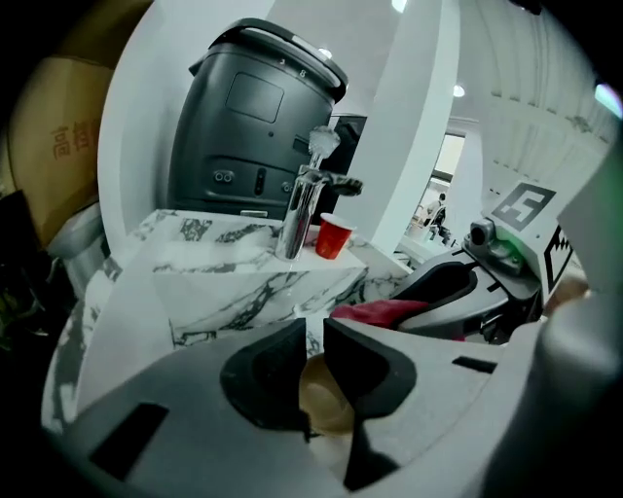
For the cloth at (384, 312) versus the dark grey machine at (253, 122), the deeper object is the dark grey machine.
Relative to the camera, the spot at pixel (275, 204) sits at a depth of 52.9 cm.
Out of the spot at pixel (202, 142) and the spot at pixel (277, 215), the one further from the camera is the spot at pixel (277, 215).
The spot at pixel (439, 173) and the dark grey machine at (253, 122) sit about 666.2 cm from each other.
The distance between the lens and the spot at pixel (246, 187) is 43.3 cm.
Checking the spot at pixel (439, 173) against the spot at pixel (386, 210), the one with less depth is the spot at pixel (386, 210).
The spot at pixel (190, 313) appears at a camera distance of 17.4 cm.
